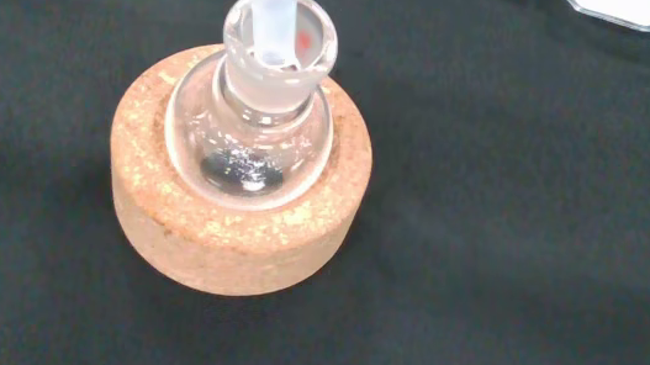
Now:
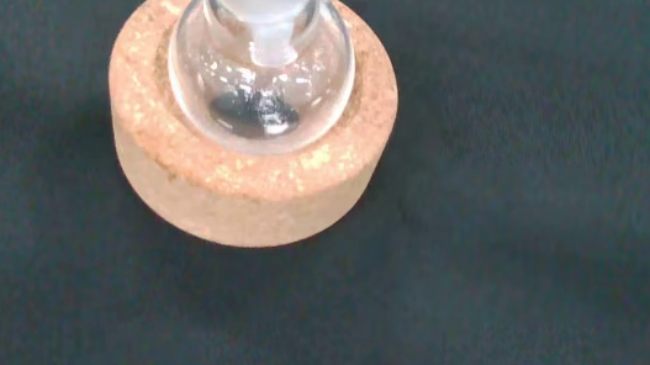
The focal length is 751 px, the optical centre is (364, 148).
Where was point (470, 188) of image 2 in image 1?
[440, 238]
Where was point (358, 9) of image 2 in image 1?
[336, 76]
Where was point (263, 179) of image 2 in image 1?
[250, 234]
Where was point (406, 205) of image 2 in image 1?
[381, 255]
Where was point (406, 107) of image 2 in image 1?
[380, 164]
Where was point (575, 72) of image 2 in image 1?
[536, 130]
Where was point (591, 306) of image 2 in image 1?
[551, 348]
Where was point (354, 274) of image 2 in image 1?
[333, 320]
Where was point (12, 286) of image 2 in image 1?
[19, 335]
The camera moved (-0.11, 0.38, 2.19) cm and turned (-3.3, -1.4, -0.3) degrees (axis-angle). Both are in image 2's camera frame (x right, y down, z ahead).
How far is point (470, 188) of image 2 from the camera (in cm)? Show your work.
Same point in image 1: (440, 238)
Lens distortion: small
With the camera's turn undone = (440, 238) rotated by (3.3, 1.4, 0.3) degrees = (458, 195)
Shift in x = 458 - 470 = -12 px
Pixels from centre = 458 - 364 = 94 px
Depth = (focal length · move right - pixels from centre · move ahead) / shift = (751 · (-0.11) - 94 · 2.19) / (-12) = (-82.61 - 205.86) / (-12) = -288.47 / (-12) = 24.0 cm
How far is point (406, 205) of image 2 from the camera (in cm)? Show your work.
Same point in image 1: (381, 255)
Lens distortion: small
With the camera's turn undone = (381, 255) rotated by (3.3, 1.4, 0.3) degrees = (399, 211)
Shift in x = 399 - 406 = -7 px, too small to triangulate
Estimated depth ≈ 23.0 cm
